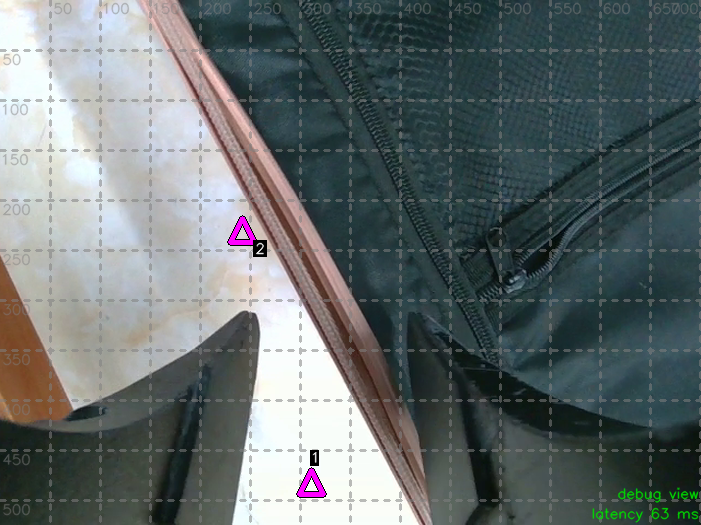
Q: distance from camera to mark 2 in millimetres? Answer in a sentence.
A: Mark 2 lies at roughly 240 mm from the camera.
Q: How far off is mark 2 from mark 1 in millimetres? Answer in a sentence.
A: Going straight from mark 1 to mark 2 covers 139 mm.
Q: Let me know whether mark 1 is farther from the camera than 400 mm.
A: no
